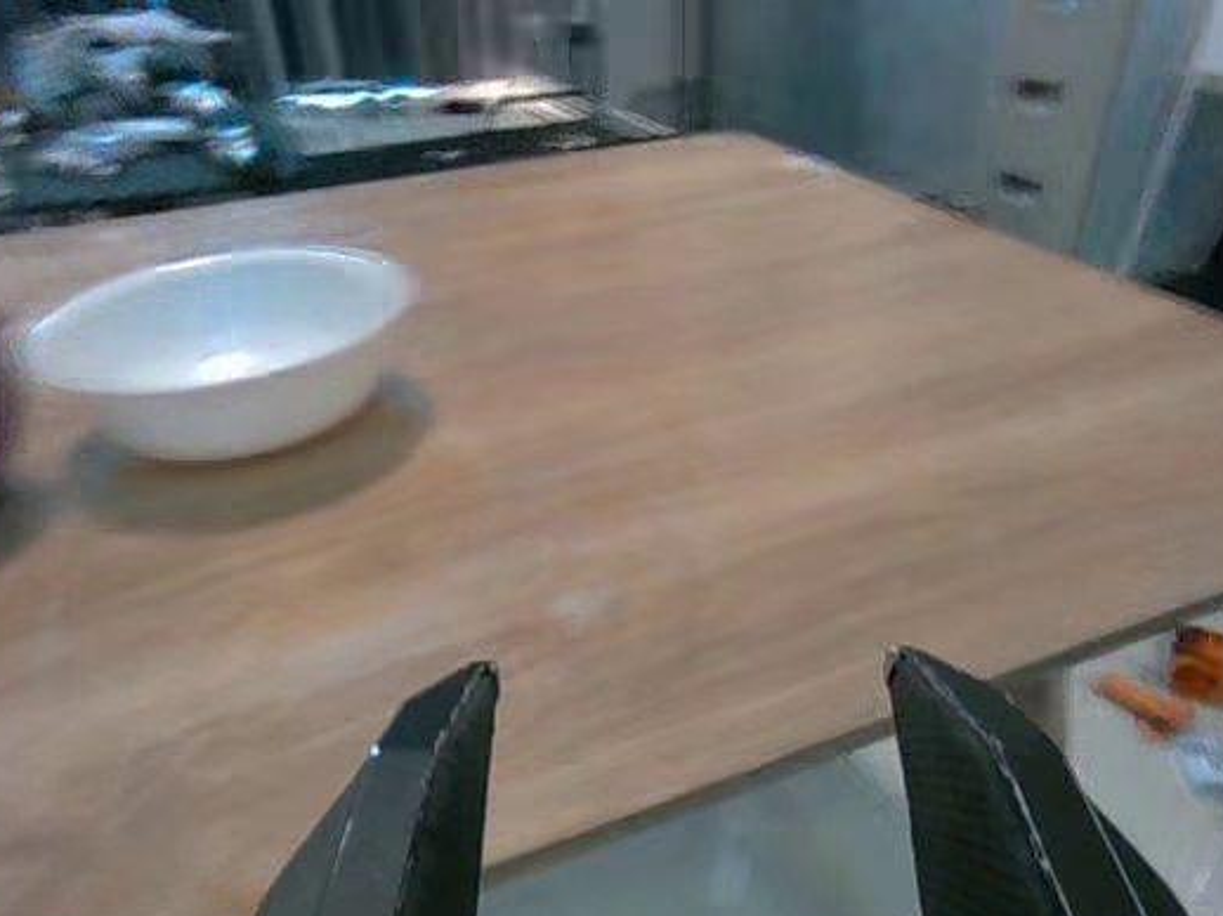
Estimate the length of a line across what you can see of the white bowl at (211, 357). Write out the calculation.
Physical span ≈ 12.4 cm
Endpoints: (42, 382), (385, 333)
Span in the image = √((385 - 42)² + (382 - 333)²) = 346 px
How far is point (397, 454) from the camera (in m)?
0.38
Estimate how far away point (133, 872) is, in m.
0.23
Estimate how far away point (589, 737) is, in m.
0.25
